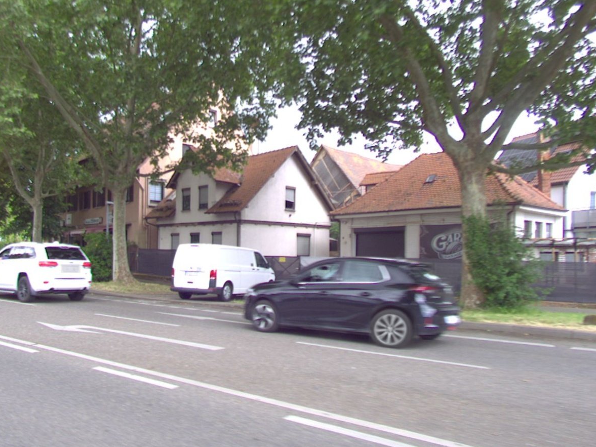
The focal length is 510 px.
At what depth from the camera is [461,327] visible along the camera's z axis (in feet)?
24.8

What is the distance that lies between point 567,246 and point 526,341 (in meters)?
15.1

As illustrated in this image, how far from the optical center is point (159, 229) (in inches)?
1219

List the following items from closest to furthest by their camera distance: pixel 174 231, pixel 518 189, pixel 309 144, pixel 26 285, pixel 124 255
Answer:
1. pixel 26 285
2. pixel 309 144
3. pixel 124 255
4. pixel 518 189
5. pixel 174 231

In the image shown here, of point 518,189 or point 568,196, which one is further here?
point 568,196

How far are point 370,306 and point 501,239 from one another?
737cm

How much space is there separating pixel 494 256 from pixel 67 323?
10.6 m

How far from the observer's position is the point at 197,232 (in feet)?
93.0

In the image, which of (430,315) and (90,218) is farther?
(90,218)

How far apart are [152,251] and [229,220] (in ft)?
18.2

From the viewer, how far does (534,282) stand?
14.1 meters

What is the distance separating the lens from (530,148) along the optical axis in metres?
14.7

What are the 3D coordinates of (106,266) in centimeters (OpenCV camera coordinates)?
(-565, 120, 1430)

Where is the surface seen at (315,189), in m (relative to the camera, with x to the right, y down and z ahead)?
(0.94, -1.95, 30.64)

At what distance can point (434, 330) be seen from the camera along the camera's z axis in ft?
25.6

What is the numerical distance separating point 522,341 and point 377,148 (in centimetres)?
1027

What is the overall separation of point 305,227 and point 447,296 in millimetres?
22399

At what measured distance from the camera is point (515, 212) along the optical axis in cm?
2253

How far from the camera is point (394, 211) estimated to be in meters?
26.1

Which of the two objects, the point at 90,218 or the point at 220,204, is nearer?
the point at 220,204

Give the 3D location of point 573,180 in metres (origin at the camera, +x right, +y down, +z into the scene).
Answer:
(17.61, -2.62, 35.00)

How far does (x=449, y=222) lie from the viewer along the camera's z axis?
24.4 m

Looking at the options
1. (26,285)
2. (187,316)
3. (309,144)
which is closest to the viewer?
(187,316)
